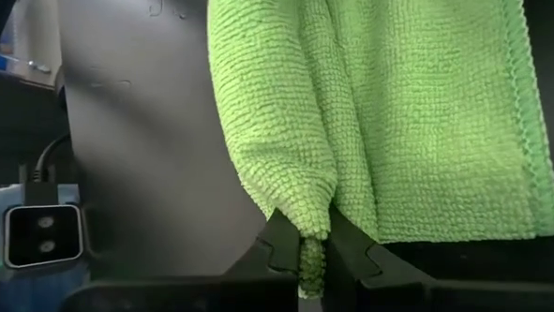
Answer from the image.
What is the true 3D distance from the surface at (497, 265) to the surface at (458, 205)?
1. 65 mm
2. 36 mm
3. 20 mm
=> 3
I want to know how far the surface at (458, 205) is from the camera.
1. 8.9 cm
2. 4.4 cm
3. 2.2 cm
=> 1
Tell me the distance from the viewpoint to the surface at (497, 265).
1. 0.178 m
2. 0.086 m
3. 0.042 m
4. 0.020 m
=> 2
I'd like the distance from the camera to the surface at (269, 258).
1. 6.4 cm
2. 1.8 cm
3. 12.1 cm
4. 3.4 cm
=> 1
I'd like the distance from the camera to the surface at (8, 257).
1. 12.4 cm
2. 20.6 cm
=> 2
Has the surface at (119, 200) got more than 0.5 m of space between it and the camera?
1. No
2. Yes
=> 1
